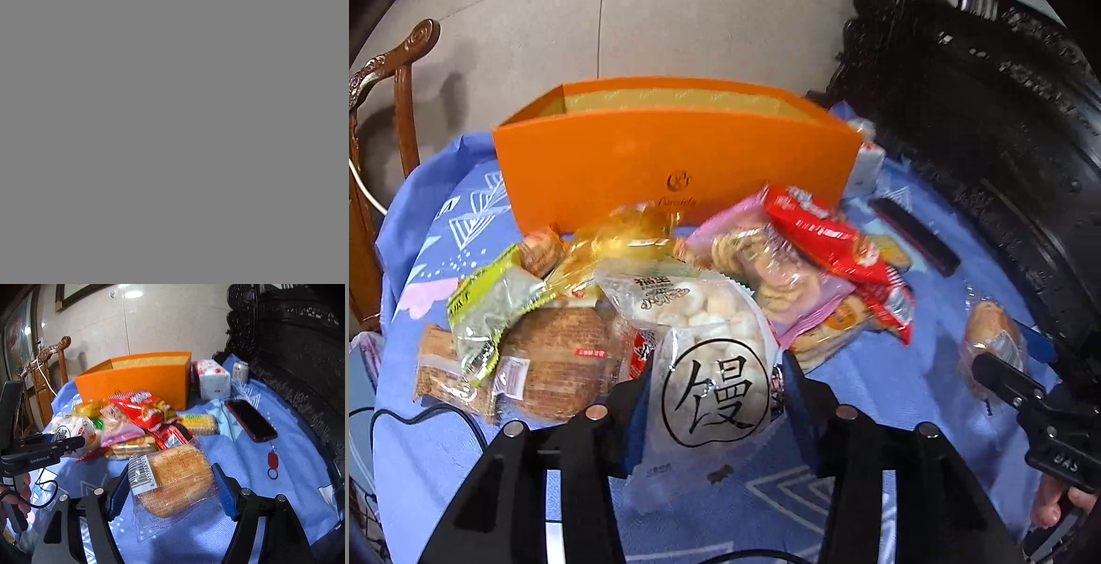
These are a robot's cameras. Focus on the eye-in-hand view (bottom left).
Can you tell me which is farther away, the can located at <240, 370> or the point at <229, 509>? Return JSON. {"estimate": "can located at <240, 370>"}
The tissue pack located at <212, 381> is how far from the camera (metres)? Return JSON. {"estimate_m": 0.318}
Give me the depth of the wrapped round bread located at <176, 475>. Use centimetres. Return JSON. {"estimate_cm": 10.0}
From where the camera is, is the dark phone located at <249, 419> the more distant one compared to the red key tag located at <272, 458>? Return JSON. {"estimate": true}
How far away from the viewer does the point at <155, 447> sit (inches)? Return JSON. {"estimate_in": 8.5}
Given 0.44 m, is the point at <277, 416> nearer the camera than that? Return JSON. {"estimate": true}
